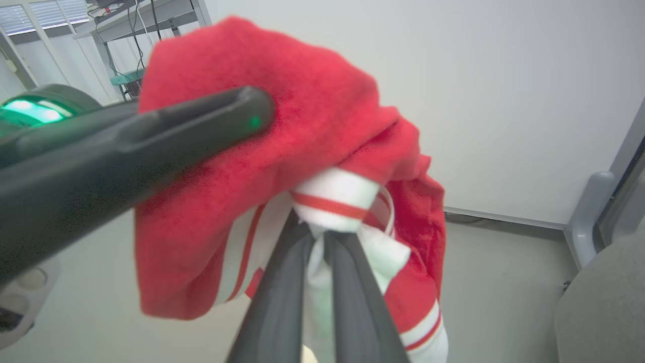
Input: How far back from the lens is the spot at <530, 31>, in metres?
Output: 0.414
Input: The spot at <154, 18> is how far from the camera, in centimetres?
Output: 87.9
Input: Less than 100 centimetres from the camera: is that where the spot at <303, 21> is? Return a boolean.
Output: True
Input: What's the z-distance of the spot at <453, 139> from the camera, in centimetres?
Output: 58.6
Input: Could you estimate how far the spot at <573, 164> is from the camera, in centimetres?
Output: 49.8
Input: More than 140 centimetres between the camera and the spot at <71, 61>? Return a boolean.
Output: True
